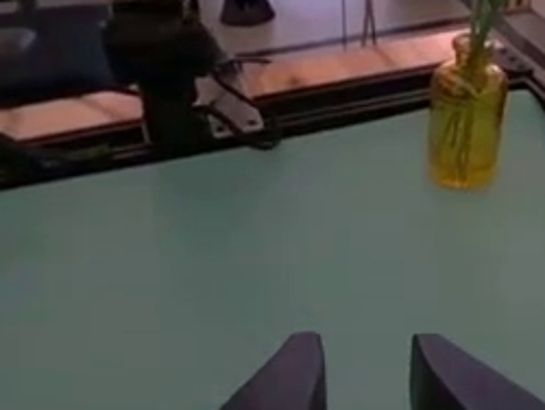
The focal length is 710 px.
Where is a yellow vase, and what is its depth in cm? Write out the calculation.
Pixel: (469, 77)
Endpoints: (455, 186), (475, 48)
Size in pixels = sqrt((475 - 455)**2 + (186 - 48)**2) = 139 px
Actual size ~ 11.9 cm
Distance = focal length * actual size / size in pixels = 710 * 11.9 / 139 = 60.8 cm
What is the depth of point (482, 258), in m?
0.555
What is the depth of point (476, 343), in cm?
48.9
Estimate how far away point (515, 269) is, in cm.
54.4
